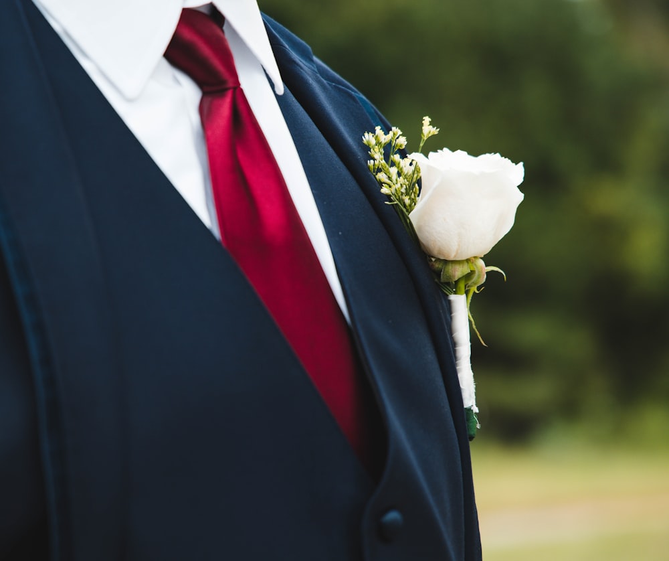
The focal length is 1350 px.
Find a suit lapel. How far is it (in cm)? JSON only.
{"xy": [378, 279], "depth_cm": 67.1}
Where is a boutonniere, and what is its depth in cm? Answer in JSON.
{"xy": [451, 221], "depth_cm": 69.0}
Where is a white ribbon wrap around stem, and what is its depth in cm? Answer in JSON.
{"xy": [463, 349], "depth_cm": 71.8}
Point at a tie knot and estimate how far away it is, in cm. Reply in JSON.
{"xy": [203, 52], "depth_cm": 63.9}
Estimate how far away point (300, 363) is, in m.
0.607
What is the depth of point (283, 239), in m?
0.629
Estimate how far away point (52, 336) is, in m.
0.540
